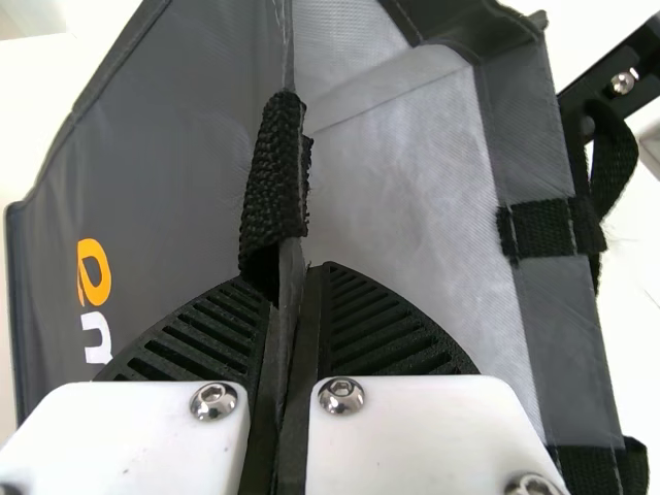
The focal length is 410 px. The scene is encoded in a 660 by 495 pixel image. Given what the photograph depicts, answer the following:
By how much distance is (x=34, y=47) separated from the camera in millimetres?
600

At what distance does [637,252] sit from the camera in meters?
0.442

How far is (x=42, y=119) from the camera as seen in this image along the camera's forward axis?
21.96 inches

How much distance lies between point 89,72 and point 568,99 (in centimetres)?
66.7

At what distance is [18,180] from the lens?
1.650 feet

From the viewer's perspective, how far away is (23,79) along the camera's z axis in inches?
22.42

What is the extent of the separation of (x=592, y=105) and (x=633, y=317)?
279 millimetres

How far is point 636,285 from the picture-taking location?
1.456ft

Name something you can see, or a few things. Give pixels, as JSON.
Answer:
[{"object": "bag", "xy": [186, 123]}]

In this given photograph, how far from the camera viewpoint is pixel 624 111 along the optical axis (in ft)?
0.827

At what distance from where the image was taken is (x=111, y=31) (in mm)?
573

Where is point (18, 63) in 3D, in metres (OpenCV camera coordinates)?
(-0.450, -0.264, 0.577)

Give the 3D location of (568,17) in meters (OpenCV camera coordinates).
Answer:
(0.246, -0.238, 0.414)

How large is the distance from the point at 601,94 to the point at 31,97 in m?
0.679
